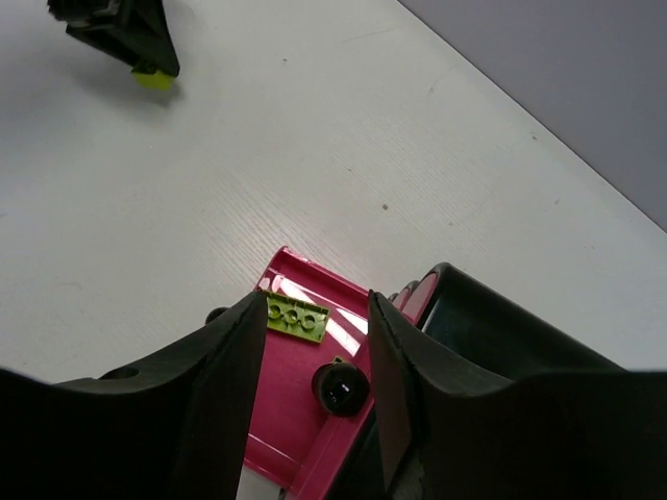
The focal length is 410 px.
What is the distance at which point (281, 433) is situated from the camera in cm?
35.6

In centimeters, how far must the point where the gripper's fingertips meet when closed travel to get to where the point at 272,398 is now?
24.6

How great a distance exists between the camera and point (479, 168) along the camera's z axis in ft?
1.50

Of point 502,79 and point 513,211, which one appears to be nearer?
point 513,211

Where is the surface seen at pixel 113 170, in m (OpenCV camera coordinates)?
(-0.225, -0.087, 0.412)

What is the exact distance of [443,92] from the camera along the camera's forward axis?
478mm

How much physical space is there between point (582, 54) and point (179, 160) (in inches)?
16.42

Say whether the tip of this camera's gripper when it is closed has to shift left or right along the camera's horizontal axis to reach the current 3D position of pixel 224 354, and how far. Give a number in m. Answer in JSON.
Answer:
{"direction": "left", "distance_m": 0.020}

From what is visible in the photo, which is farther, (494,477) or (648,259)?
(648,259)

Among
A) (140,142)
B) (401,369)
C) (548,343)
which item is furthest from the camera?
(140,142)

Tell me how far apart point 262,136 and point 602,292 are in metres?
0.40

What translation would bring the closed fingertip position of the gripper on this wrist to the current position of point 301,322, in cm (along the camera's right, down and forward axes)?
(-2.2, 4.2, 21.5)

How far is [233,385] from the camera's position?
107 mm

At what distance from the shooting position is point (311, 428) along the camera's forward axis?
35.9cm

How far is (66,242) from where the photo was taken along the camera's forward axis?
0.39 meters

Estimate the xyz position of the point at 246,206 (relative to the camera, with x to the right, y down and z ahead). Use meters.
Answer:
(-0.089, -0.051, 0.418)

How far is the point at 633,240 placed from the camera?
0.46m

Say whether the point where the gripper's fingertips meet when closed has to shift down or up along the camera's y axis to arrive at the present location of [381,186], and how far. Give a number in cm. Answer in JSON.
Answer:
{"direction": "up", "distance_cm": 9.1}

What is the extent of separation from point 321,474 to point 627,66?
43.7cm

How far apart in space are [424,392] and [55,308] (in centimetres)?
41.0

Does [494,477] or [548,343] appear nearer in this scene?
[494,477]

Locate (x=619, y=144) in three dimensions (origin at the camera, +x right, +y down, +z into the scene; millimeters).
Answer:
(306, -120, 432)

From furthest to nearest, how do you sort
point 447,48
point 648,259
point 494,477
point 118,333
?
1. point 447,48
2. point 648,259
3. point 118,333
4. point 494,477

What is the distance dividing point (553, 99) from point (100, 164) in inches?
19.34

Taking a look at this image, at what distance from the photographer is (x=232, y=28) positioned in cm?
46.9

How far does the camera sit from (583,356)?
22.6 centimetres

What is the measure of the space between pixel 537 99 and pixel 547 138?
4.6 cm
